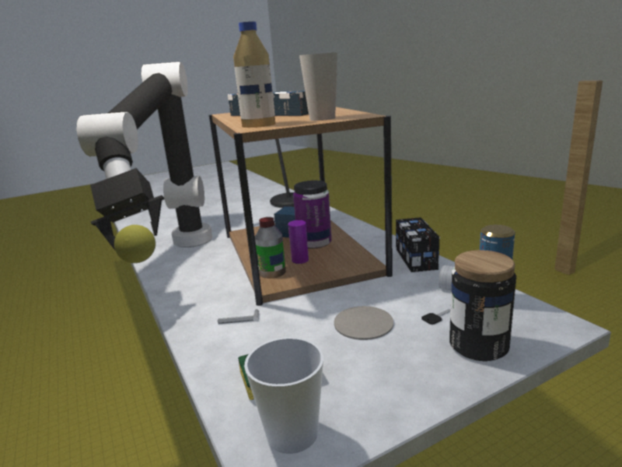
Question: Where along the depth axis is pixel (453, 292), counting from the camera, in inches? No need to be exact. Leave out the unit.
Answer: 25

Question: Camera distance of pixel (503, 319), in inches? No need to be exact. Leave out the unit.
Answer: 24

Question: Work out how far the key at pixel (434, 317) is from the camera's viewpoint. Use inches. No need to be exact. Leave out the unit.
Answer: 30

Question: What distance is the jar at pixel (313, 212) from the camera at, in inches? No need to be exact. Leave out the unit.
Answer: 40

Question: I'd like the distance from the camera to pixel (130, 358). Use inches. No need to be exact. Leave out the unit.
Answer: 70

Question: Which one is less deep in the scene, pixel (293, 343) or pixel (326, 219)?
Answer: pixel (293, 343)

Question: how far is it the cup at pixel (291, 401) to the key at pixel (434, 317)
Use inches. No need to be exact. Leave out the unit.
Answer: 14

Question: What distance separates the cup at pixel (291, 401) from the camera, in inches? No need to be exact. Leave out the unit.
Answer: 19

